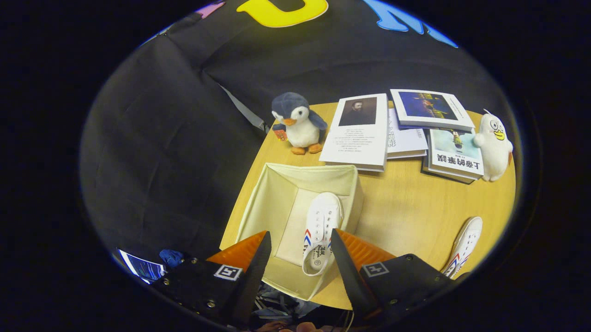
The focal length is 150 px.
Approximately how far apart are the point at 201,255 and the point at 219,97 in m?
1.24

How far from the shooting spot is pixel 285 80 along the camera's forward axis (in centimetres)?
56.8

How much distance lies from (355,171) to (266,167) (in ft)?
0.63

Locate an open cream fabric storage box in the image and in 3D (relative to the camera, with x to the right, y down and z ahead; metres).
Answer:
(276, 184), at (-0.058, 0.035, 0.359)

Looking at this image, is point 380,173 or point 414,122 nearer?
point 414,122

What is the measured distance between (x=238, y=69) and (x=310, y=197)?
771mm

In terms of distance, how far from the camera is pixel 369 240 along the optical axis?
0.30m

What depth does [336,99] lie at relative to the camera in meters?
0.59

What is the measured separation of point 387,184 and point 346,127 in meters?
0.20

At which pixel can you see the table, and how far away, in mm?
(406, 207), 289 mm

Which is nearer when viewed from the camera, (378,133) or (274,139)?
(378,133)

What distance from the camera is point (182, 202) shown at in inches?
26.82

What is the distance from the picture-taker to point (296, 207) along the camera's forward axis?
42.5 cm

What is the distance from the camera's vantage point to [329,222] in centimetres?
27.5

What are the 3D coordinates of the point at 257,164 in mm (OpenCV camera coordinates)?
(-184, -37, 621)

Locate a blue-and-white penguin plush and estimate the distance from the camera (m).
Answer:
(297, 122), 0.382 m

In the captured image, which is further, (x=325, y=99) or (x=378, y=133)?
(x=325, y=99)

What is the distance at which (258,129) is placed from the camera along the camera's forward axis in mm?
1044

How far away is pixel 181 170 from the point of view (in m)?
0.67

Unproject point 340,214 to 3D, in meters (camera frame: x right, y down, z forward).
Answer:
(0.080, 0.098, 0.284)

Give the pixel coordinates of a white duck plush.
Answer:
[493,145]
